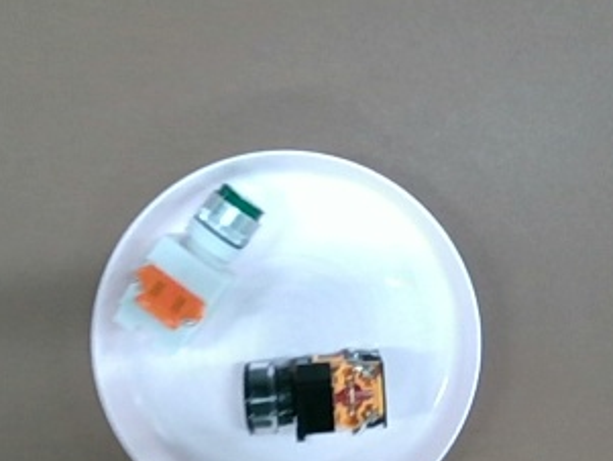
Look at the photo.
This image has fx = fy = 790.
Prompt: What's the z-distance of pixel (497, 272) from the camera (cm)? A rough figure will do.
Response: 38 cm.

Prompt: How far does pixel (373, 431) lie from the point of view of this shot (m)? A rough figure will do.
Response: 0.38 m.

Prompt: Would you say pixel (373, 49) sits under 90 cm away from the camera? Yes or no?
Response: Yes.

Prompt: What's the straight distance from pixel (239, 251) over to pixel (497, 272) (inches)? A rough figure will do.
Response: 5 in.

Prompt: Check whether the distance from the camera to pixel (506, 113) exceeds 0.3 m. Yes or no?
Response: Yes.

